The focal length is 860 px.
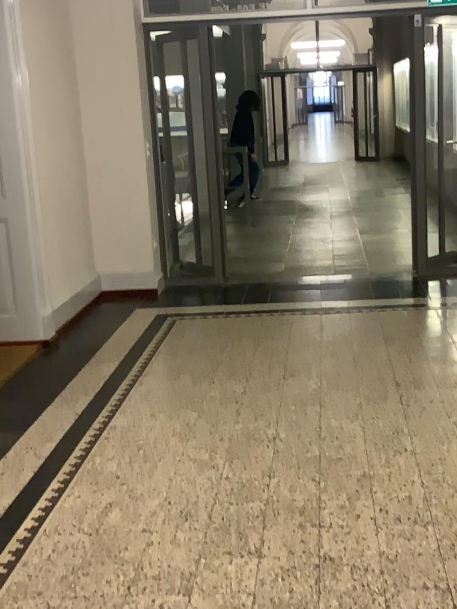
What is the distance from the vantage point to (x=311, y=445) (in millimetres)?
3784

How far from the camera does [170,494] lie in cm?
344

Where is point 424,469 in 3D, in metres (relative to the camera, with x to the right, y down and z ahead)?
(0.79, 0.67, 3.48)

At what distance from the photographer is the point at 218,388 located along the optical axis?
4.54 metres

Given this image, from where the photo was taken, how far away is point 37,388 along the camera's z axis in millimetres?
4739

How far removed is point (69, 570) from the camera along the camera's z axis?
2955 millimetres

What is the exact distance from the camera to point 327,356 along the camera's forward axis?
4.94 meters

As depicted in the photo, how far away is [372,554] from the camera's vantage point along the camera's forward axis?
288cm

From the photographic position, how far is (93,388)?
15.3ft

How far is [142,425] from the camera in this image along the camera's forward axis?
4148mm
